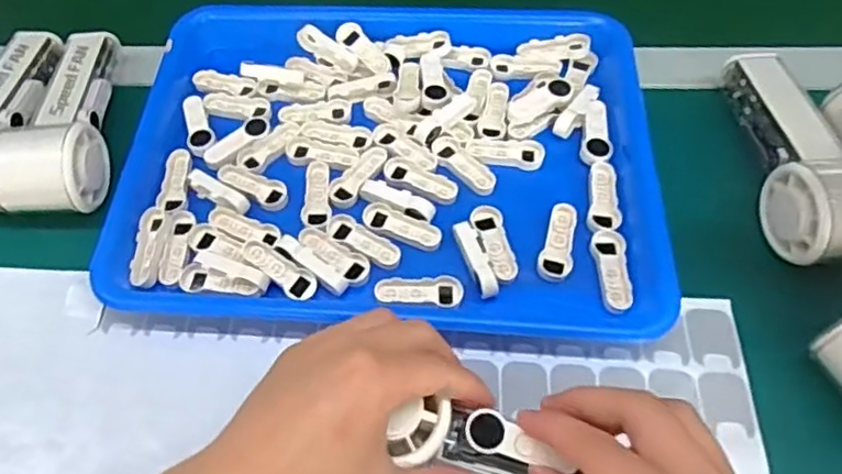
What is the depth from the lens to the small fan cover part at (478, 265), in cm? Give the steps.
Edges: (461, 222), (492, 296)
Physical size across the line of sight ≈ 4.8 cm
Size in the image = √((492 − 461)² + (296 − 222)²) = 80 px
Focal length ≈ 670 px
Depth = focal length × physical size / size in the image = 670 × 4.8 / 80 = 40.2 cm
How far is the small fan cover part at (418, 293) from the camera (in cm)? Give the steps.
Edges: (373, 292), (463, 292)
Physical size across the line of sight ≈ 5.4 cm
Size in the image = 463 − 373 = 90 px
Depth = focal length × physical size / size in the image = 670 × 5.4 / 90 = 40.2 cm
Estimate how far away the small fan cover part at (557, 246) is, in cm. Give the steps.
Edges: (560, 203), (554, 281)
Physical size across the line of sight ≈ 4.8 cm
Size in the image = √((560 − 554)² + (281 − 203)²) = 78 px
Depth = focal length × physical size / size in the image = 670 × 4.8 / 78 = 41.2 cm
